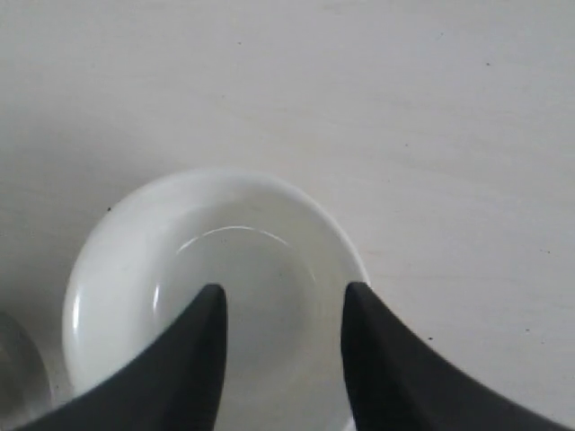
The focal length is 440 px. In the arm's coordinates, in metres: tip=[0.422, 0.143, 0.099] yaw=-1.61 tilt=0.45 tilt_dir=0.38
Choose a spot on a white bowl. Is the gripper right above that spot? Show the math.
White bowl: at (234, 211)
Going straight down, the gripper lands at: (320, 273)
Offset right in the image ≈ -0.038 m
Offset up in the image ≈ 0.030 m
Image right, in the arm's axes = (cos(yaw), sin(yaw)) = (cos(-1.61), sin(-1.61)) = (-0.039, -0.999)
Image up, in the arm's axes = (-sin(yaw), cos(yaw)) = (0.999, -0.039)
Move = offset right × image right + offset up × image up = -0.038 × (-0.039, -0.999) + 0.030 × (0.999, -0.039) = (0.031, 0.037) m
Goal = tip + move = (0.422, 0.143) + (0.031, 0.037) = (0.453, 0.180) m
Distance to move = √(0.031² + 0.037²) = 0.048 m
Lined up (within 0.02 m)? 0.048 ≥ 0.02, so no
